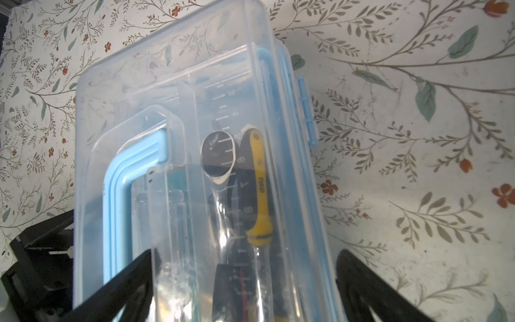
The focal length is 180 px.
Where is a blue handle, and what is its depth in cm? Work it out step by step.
Position in the image: (131, 163)
Endpoints: (103, 262), (146, 136)
Size in pixels = √((146 - 103)² + (262 - 136)²) = 133 px
Actual size ≈ 7.3 cm
Depth = focal length · actual size / size in pixels = 180 · 7.3 / 133 = 9.9 cm
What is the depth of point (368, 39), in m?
0.185
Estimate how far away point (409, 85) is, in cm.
16.9
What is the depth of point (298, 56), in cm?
20.7
